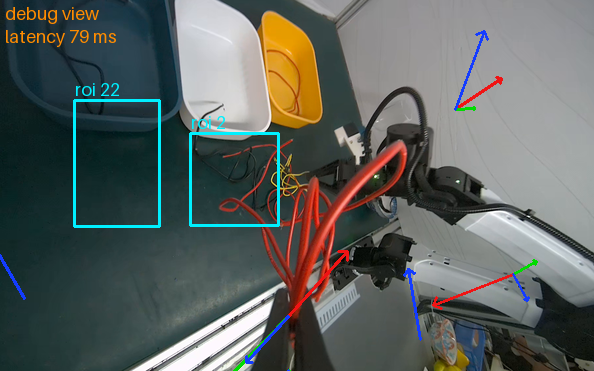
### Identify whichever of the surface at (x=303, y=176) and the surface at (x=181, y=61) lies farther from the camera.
The surface at (x=303, y=176).

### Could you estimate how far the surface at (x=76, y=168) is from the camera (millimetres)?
272 mm.

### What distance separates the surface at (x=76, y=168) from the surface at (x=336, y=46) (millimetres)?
811 mm.

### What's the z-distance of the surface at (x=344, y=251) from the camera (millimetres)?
582 mm.

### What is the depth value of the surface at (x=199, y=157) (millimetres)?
382 mm.

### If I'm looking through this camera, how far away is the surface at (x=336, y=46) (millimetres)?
791 mm.

